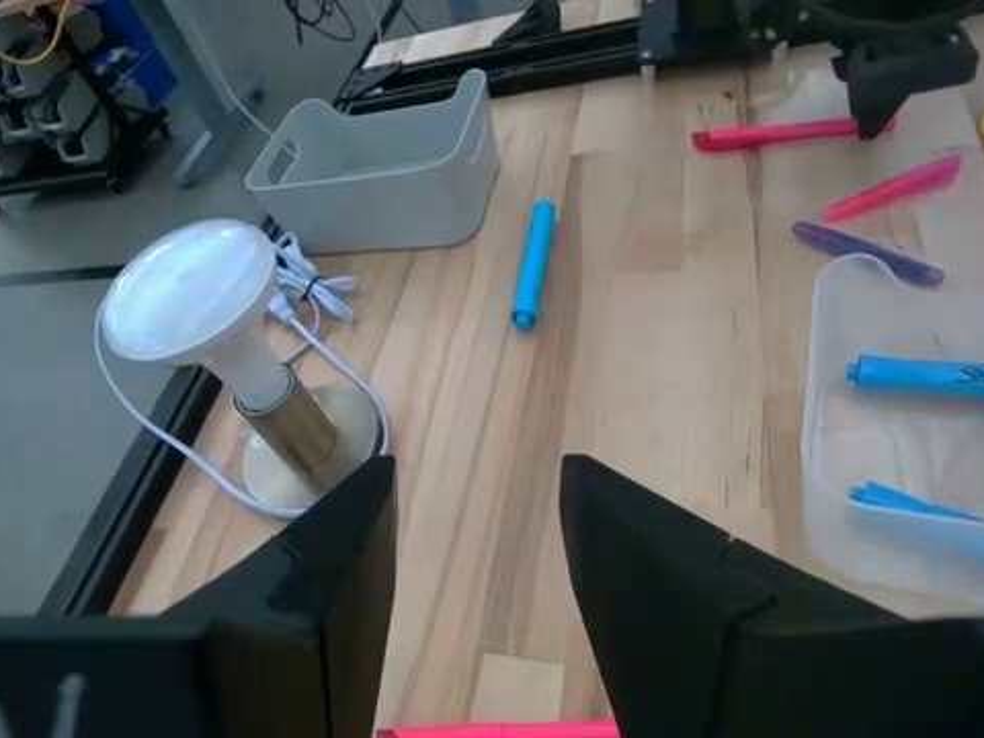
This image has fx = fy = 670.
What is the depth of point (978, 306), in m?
0.364
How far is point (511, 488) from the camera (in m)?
0.388
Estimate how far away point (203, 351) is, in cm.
30.7
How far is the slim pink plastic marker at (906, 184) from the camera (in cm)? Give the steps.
Physical size ≈ 8.7 cm
Edges: (825, 212), (959, 167)
Size in the image = √((959 − 825)² + (212 − 167)²) = 141 px
Depth = focal length × physical size ÷ size in the image = 670 × 8.7 ÷ 141 = 41.3 cm
